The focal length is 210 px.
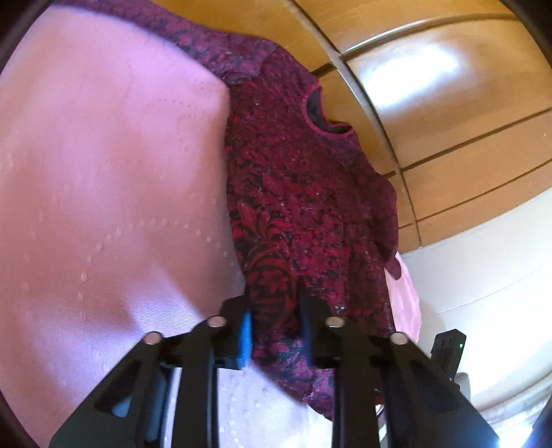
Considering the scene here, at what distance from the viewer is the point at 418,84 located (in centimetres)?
30.6

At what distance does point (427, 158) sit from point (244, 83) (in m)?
0.58

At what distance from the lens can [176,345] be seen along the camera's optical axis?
6.3 cm

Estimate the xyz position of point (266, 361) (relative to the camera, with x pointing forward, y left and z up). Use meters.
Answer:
(0.098, 0.004, -0.073)

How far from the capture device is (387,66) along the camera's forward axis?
0.29 meters

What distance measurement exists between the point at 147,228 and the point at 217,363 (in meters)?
0.07

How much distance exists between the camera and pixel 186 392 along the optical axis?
42mm

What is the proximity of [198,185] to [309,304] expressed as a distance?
10.2 cm

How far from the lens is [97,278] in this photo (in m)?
0.07

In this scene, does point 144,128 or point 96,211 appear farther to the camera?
point 144,128

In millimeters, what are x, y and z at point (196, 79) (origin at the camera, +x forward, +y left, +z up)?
(164, 79, 148)

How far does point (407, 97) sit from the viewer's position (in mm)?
346

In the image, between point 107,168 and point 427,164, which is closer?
point 107,168

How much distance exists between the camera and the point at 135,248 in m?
0.09

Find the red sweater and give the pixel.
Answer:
(304, 207)

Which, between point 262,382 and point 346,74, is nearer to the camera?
point 262,382

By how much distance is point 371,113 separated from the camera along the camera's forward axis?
408mm

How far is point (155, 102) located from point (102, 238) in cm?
10.8
